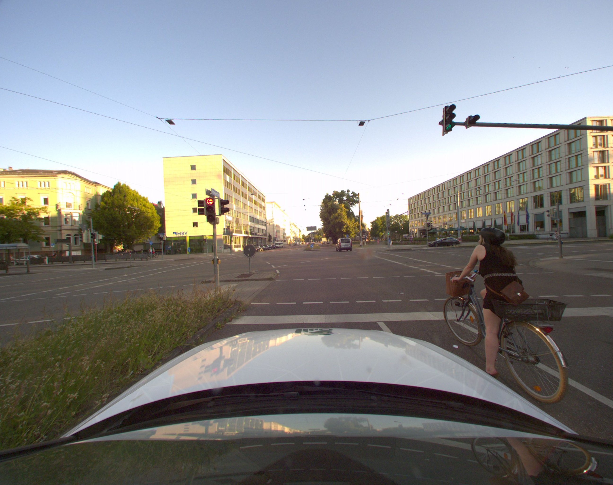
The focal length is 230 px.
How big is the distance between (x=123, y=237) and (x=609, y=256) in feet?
205

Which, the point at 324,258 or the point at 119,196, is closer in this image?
the point at 324,258

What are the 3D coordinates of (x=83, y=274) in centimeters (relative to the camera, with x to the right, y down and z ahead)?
(-1694, 243, 1708)

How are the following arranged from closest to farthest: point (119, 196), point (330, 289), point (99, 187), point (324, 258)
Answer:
1. point (330, 289)
2. point (324, 258)
3. point (119, 196)
4. point (99, 187)

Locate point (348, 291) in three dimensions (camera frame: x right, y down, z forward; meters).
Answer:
(1.20, 1.56, 7.24)

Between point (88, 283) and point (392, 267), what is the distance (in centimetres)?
1697

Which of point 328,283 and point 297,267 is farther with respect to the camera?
point 297,267

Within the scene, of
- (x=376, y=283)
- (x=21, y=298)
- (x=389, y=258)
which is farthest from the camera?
(x=389, y=258)

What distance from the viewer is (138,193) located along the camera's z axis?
53.2 m

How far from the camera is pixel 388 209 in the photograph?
43.0 metres

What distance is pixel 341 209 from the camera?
59.4m

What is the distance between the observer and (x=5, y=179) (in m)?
42.5

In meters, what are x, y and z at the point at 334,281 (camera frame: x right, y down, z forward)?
(0.92, 1.59, 9.12)

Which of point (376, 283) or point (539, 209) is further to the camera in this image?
point (539, 209)

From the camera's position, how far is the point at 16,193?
4276cm

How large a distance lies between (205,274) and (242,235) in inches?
2185

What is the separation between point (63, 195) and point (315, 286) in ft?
201

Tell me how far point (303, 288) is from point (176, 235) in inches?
2172

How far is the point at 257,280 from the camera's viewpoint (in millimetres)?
9775

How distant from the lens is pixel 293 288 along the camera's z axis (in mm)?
7990

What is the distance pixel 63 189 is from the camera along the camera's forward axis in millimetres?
44603

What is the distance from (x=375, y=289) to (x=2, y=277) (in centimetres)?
2741

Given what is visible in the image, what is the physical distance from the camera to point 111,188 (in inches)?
1833
